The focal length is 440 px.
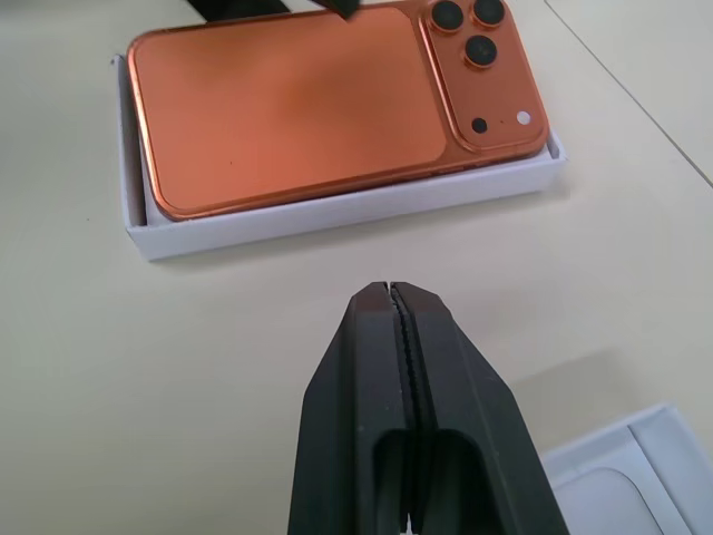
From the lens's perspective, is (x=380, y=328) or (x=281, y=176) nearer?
(x=380, y=328)

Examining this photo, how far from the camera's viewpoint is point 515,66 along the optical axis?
187mm

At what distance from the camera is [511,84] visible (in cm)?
18.5

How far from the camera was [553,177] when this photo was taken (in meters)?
0.20

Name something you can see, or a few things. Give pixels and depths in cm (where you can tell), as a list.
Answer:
- phone (335, 100)
- white box (335, 217): 17.6 cm

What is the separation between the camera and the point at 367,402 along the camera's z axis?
61 millimetres

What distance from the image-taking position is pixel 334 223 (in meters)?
0.18

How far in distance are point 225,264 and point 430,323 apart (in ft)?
0.40

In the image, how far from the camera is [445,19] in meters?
0.18

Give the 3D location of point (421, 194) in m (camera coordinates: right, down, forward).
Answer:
(0.029, -0.030, 0.180)

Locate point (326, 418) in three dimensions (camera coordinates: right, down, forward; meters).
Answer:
(-0.003, 0.022, 0.063)

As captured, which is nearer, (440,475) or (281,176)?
(440,475)

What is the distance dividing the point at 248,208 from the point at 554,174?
135 mm

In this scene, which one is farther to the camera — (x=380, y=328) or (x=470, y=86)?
(x=470, y=86)

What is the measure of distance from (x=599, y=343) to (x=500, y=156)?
8.5 cm

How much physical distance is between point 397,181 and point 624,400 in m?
0.12

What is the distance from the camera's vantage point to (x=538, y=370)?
166mm

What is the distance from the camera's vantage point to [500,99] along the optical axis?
0.597 ft
